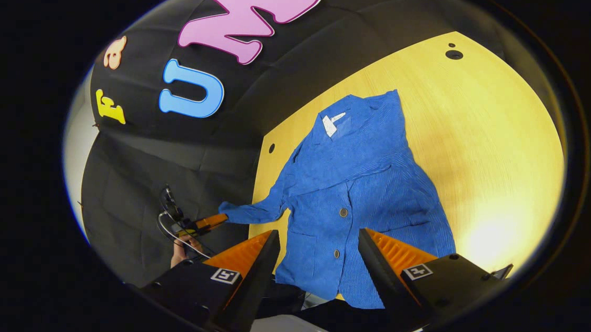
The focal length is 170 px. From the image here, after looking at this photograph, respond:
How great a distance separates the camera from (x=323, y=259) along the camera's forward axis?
352 mm

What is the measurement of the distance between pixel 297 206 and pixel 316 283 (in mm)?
271

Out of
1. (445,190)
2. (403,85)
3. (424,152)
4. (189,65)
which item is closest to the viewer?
(445,190)

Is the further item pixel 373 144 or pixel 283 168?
pixel 283 168

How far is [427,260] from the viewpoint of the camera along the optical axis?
6.7 cm

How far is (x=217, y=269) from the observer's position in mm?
72

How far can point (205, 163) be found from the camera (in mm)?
965

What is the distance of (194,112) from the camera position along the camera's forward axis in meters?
0.621

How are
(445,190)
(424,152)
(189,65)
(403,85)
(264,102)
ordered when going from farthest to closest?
(264,102) > (189,65) > (403,85) > (424,152) > (445,190)

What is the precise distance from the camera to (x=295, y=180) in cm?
55.0

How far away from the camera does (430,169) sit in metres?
0.234

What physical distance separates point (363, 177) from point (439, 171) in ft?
0.541

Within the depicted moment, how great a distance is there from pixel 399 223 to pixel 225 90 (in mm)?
696

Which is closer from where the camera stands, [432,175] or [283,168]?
[432,175]

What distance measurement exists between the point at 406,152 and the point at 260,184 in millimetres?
650

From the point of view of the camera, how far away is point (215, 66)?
0.418 metres

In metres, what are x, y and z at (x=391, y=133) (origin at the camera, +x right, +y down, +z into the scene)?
(0.197, -0.076, 0.304)

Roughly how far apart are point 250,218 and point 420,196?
550 millimetres

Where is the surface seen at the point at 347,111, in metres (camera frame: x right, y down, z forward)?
(0.149, -0.180, 0.451)

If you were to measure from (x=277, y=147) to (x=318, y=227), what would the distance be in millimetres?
473

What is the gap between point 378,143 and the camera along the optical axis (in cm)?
32.6

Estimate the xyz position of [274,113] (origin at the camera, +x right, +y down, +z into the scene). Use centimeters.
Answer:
(-9.6, -26.5, 71.7)

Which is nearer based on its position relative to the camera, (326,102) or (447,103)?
(447,103)
